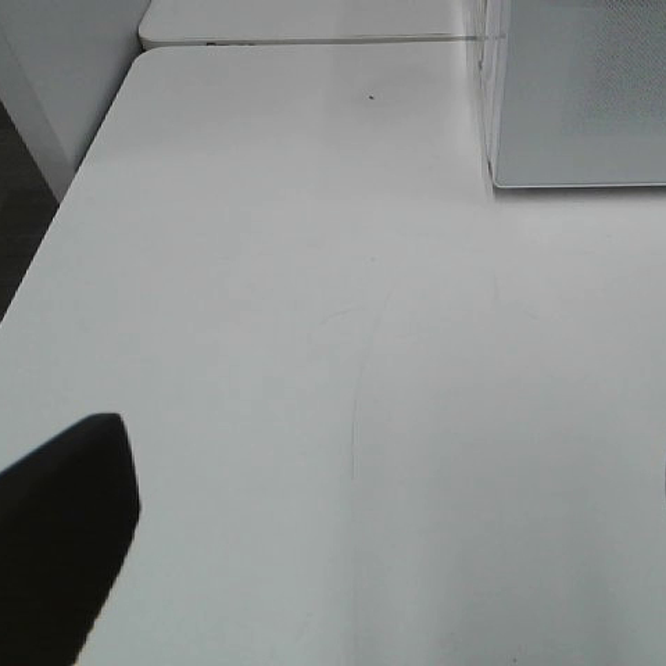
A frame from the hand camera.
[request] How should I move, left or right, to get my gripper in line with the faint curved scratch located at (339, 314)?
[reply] For alignment with the faint curved scratch located at (339, 314), the direction of travel is left.
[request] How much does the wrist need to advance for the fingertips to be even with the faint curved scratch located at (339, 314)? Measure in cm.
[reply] The approach depth from the fingertips to the faint curved scratch located at (339, 314) is about 33 centimeters.
